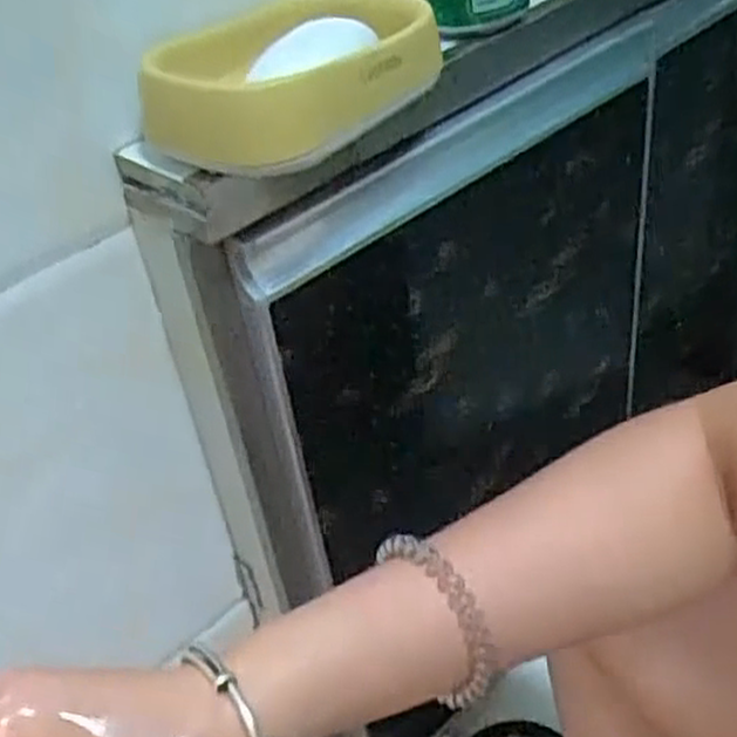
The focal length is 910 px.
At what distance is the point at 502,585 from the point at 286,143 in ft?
0.681

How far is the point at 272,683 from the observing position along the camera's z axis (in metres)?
0.318

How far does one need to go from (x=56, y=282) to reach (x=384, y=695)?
0.254m

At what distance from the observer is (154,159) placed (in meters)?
0.417

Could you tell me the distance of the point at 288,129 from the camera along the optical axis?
1.284 ft

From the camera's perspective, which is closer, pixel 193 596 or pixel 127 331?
pixel 127 331

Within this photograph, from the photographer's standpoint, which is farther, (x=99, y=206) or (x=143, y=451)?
(x=143, y=451)

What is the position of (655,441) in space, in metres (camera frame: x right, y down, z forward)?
(0.116, 0.029, 0.365)

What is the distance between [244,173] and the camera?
1.285 ft

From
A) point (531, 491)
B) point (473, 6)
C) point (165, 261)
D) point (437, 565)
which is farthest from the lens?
point (473, 6)

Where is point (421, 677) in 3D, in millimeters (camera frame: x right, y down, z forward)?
(19, 112, 330)

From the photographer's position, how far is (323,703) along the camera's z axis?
32.3 centimetres

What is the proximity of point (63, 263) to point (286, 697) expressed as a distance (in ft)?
0.790

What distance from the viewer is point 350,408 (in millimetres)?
588

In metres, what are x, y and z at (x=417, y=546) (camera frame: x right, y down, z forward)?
(0.018, 0.067, 0.341)

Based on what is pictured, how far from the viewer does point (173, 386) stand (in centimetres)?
52.7

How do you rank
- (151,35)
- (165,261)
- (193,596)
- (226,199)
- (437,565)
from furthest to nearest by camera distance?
(151,35) → (193,596) → (165,261) → (226,199) → (437,565)

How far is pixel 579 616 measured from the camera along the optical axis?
0.348 meters

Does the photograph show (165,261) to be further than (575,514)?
Yes

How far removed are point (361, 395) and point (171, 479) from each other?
130 mm

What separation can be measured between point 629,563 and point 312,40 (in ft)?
0.946

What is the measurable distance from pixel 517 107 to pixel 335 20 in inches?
5.21

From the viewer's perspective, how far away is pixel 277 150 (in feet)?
1.313
